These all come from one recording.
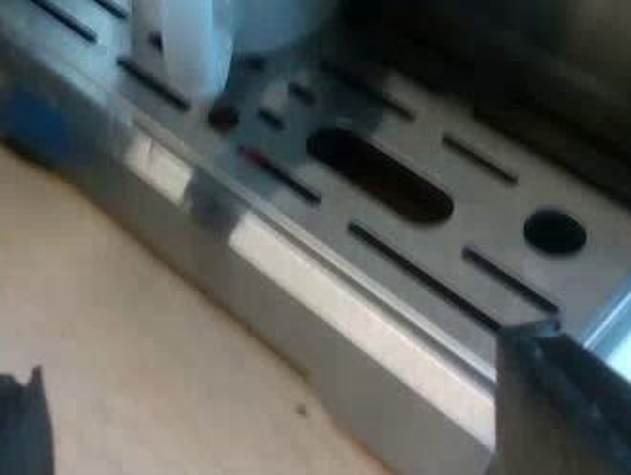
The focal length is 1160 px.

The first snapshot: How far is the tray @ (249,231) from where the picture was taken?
14.5 in

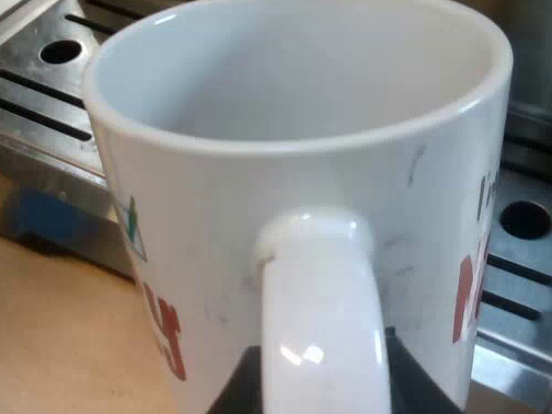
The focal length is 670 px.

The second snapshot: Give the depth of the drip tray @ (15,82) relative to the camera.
12.3 in

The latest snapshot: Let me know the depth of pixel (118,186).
4.9 in

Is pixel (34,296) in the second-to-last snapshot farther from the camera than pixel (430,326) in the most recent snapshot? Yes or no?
Yes

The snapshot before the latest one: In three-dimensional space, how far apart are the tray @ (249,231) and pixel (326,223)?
1.0 in

